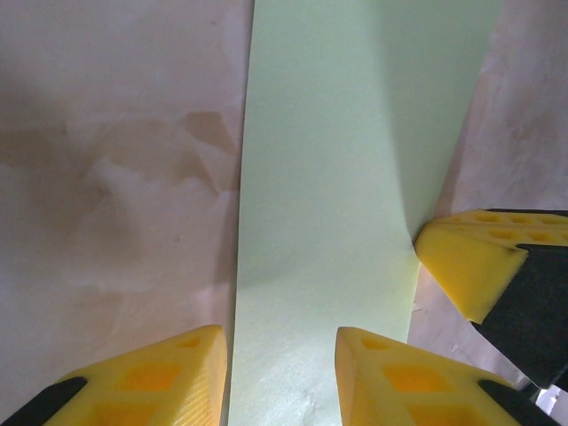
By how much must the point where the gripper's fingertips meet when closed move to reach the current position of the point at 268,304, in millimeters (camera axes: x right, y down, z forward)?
(-4, -6, 19)

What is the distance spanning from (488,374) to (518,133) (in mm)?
160

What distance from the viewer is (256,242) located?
101 mm

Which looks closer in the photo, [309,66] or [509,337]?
[309,66]

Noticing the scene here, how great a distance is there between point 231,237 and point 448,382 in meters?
0.060

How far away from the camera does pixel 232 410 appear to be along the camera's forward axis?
4.69 inches

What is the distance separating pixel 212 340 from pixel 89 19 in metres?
0.069

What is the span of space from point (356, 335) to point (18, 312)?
74 millimetres

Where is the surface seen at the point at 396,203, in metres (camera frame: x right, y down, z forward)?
(0.046, -0.005, 0.136)

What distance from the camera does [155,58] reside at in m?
0.071

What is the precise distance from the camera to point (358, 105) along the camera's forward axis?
0.107 metres

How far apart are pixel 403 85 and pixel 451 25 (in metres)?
0.030

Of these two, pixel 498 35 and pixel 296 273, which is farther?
pixel 498 35

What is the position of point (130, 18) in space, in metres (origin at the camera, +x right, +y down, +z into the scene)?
(-0.028, -0.038, 0.066)

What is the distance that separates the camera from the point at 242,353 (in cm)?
11.3

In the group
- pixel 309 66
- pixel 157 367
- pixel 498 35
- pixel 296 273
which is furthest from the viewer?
pixel 498 35

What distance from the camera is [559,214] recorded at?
0.493 ft

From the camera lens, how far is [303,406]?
14.4cm

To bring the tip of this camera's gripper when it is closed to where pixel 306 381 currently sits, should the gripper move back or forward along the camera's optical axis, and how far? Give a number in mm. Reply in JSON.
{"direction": "forward", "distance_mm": 46}

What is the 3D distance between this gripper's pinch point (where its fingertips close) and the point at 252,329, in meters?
0.021

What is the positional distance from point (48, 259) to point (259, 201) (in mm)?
51

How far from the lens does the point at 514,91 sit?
16.3 centimetres

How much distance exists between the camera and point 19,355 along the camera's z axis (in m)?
0.074

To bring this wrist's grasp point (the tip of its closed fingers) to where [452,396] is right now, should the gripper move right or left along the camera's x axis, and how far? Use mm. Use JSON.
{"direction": "right", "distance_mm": 29}

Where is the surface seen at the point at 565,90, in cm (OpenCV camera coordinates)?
(16.5, -7.2, 19.8)

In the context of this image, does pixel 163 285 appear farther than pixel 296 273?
No

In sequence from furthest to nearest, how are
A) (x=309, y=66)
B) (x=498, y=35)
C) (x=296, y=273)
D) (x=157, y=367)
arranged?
(x=498, y=35), (x=296, y=273), (x=309, y=66), (x=157, y=367)
